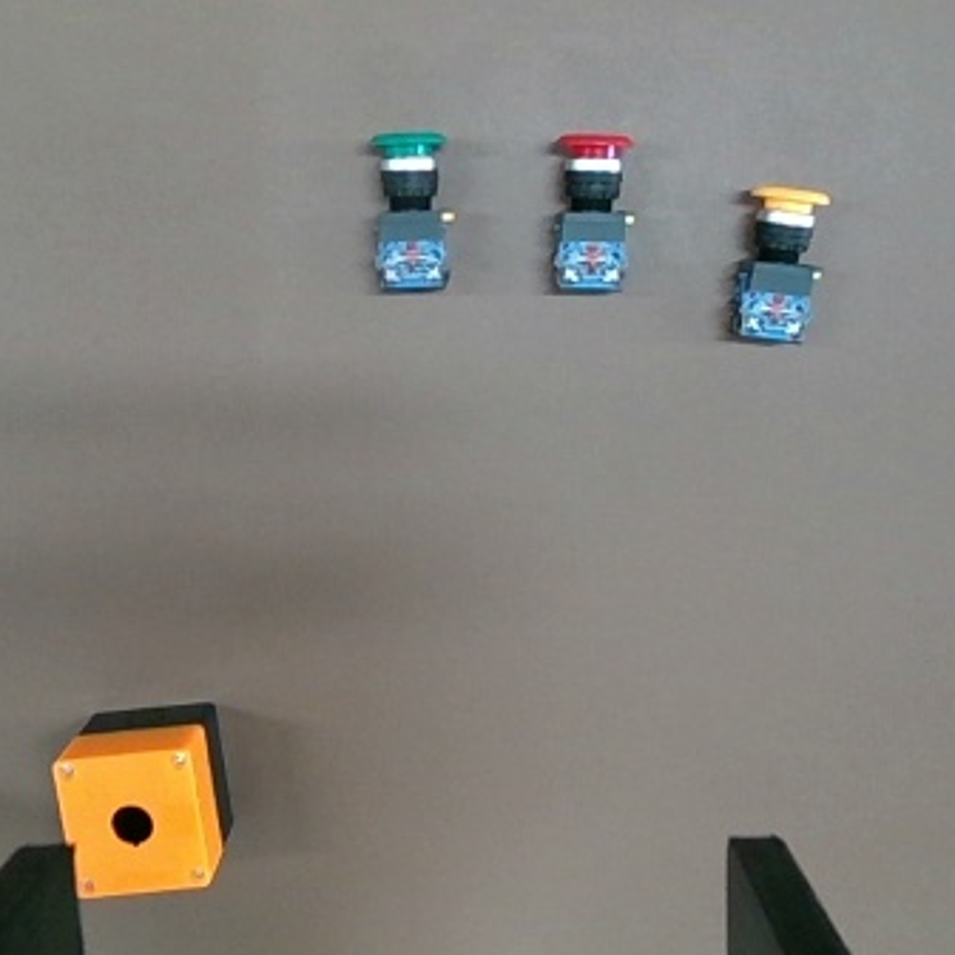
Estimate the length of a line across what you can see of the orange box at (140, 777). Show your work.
Real size ≈ 9.7 cm
Endpoints: (134, 712), (152, 890)
Apparent size = √((152 - 134)² + (890 - 712)²) = 179 px
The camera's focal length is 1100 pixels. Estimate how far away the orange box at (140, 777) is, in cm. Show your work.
Depth = focal length × real size / apparent size = 1100 × 9.7 / 179 = 59.6 cm
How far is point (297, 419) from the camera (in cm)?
60.0
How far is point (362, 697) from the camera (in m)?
0.63
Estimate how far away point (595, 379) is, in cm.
59.7
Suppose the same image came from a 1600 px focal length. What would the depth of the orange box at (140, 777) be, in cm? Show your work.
Depth = focal length × real size / apparent size = 1600 × 9.7 / 179 = 86.7 cm
